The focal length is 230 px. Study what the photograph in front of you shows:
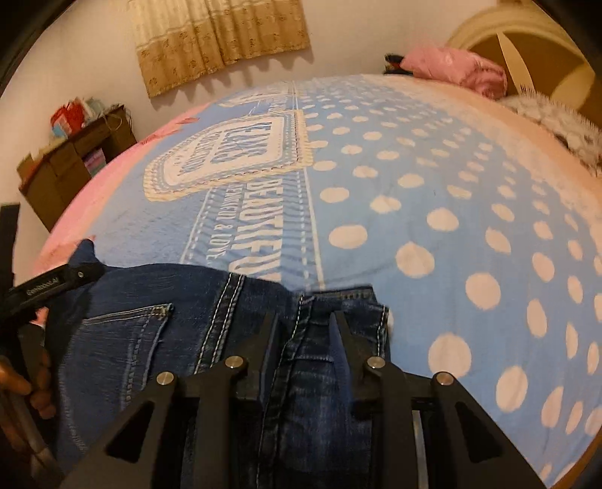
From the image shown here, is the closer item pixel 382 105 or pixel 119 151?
pixel 382 105

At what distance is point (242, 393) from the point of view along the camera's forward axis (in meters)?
0.066

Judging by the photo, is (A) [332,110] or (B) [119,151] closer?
(A) [332,110]

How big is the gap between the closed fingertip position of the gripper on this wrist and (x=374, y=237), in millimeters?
121

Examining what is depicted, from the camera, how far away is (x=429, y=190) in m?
0.254

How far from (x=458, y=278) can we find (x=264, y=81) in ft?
7.397

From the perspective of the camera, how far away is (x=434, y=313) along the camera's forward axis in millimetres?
145

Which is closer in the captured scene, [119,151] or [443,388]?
[443,388]

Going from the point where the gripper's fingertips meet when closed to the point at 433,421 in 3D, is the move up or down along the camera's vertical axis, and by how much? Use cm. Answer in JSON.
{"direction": "down", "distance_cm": 2.1}

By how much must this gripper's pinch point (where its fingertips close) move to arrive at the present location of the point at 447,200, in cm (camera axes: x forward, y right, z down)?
(10.8, 17.6, -10.6)

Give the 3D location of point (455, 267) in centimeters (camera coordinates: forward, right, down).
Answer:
(16.9, 13.2, 0.9)

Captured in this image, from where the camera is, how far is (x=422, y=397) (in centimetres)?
6.3

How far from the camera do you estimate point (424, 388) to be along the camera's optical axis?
67 mm

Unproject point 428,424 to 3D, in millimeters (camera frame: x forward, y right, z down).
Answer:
(58, 46, 61)

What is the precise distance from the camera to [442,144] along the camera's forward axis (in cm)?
34.0

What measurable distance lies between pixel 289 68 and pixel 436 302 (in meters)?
2.253

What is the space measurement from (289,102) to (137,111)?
2.077 m

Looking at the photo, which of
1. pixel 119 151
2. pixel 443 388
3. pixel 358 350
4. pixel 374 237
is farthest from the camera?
pixel 119 151

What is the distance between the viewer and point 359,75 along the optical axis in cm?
106.8

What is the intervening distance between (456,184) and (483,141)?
290mm

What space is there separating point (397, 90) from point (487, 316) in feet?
3.218

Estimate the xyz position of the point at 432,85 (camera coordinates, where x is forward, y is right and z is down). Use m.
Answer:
(0.801, 0.667, -0.891)

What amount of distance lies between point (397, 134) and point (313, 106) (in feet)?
1.054

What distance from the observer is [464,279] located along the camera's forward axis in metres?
0.159

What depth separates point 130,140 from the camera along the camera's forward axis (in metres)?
1.594

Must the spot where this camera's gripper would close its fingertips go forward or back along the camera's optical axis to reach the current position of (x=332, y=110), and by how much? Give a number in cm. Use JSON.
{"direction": "forward", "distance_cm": 39.4}

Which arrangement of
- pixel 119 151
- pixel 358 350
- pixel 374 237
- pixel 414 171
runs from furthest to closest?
pixel 119 151
pixel 414 171
pixel 374 237
pixel 358 350
